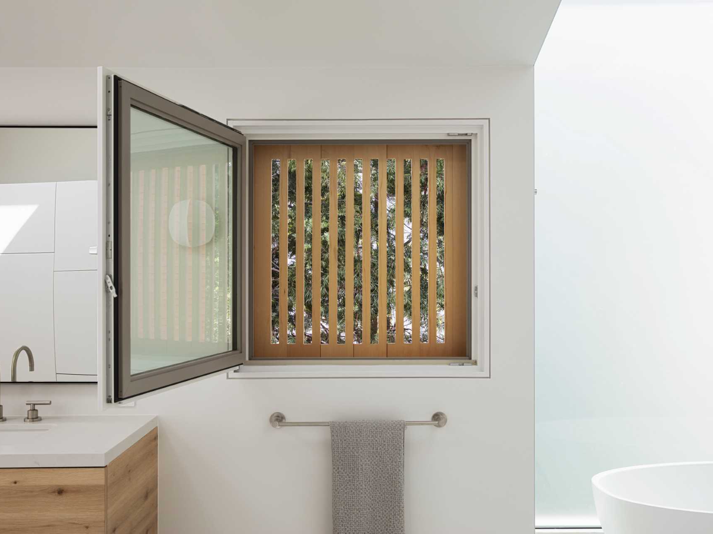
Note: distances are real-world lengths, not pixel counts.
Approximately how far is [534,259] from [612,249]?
47 centimetres

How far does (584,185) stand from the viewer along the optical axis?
2302mm

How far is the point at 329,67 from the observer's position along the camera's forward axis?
198 cm

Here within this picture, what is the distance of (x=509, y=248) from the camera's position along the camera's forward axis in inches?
77.3

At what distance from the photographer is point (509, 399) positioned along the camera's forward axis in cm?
195

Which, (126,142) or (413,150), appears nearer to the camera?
(126,142)

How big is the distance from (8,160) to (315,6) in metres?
1.33

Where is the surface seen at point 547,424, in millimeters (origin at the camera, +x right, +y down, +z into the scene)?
(832, 686, 2272)

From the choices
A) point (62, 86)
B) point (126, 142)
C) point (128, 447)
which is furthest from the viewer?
point (62, 86)

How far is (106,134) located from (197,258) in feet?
1.68

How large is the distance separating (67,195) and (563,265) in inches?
81.1

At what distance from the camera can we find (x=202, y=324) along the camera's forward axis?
179 cm

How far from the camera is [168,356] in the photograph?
5.35ft

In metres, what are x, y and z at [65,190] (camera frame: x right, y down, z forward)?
(-1.12, -0.29, 2.01)

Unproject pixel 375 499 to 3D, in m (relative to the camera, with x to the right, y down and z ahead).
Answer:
(0.07, 0.85, 1.90)

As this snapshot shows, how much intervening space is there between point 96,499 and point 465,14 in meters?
1.83

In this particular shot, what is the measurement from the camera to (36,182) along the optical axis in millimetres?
2009

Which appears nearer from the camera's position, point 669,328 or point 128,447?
point 128,447

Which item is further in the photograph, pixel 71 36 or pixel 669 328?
pixel 669 328

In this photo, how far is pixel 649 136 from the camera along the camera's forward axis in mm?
2328

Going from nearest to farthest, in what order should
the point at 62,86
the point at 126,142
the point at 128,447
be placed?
the point at 126,142 → the point at 128,447 → the point at 62,86

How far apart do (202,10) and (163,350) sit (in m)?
1.07

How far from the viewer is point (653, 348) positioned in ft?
7.53
